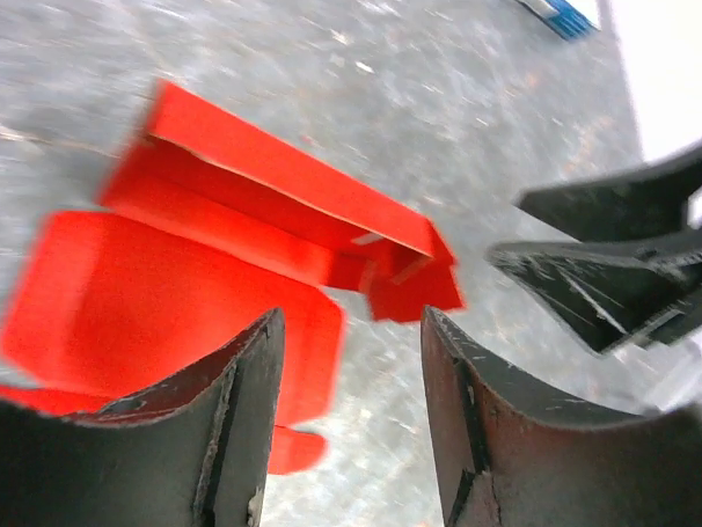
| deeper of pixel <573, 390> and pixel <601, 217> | pixel <573, 390> |
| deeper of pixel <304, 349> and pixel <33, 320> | pixel <304, 349> |
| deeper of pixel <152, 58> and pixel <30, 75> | pixel <152, 58> |
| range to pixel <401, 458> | 0.289 meters |
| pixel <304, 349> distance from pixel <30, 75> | 0.182 meters |
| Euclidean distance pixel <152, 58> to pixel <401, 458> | 0.271 meters |
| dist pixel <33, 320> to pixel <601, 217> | 0.298 meters |
